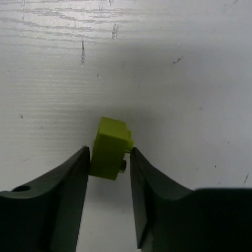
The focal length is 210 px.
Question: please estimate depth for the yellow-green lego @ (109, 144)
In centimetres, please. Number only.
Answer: 12.7

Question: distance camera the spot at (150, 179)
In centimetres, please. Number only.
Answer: 8.8

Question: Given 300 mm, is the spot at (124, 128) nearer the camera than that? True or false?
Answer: True

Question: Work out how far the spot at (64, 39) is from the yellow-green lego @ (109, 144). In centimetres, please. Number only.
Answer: 7.4

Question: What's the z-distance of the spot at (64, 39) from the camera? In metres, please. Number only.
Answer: 0.132

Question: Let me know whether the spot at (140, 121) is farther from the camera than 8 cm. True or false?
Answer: True

